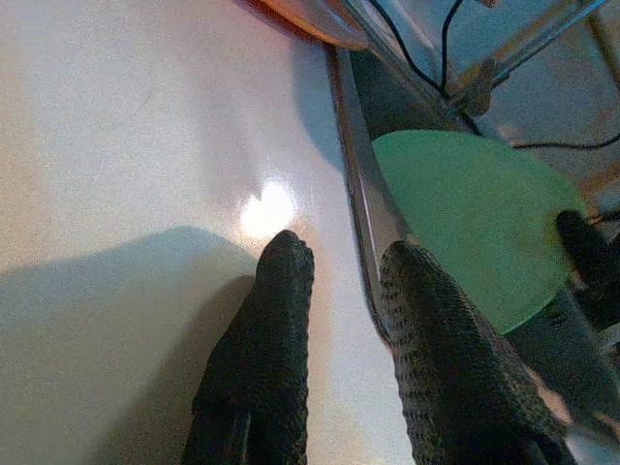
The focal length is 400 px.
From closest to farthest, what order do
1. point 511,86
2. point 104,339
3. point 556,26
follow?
point 104,339
point 556,26
point 511,86

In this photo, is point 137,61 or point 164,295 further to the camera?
point 137,61

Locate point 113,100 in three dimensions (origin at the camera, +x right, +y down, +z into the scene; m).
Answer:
(-0.053, -0.036, 0.105)

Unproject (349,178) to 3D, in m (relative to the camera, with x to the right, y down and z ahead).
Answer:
(0.018, -0.027, 0.192)

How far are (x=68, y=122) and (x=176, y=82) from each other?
47 millimetres

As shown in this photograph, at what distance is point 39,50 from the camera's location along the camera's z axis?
0.310 feet

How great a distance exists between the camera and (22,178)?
78mm

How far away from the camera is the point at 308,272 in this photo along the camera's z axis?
93 millimetres

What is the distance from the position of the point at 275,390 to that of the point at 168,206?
0.062m

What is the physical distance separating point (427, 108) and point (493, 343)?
0.488 metres

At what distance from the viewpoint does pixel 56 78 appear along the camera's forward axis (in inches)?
3.72

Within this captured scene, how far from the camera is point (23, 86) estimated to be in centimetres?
8.7

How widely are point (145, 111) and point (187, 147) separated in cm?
1.5

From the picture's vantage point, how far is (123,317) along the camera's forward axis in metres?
0.079

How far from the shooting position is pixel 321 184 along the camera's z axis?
0.559 ft

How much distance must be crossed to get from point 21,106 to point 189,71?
6.5 cm

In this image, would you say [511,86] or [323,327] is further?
[511,86]

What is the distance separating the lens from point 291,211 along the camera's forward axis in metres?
0.143

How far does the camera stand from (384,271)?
10.3 cm

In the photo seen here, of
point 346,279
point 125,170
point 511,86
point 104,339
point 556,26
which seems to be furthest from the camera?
point 511,86

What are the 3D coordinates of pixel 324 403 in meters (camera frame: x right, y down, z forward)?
(0.003, 0.046, 0.106)

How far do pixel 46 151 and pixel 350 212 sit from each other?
119mm

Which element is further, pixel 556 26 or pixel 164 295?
pixel 556 26
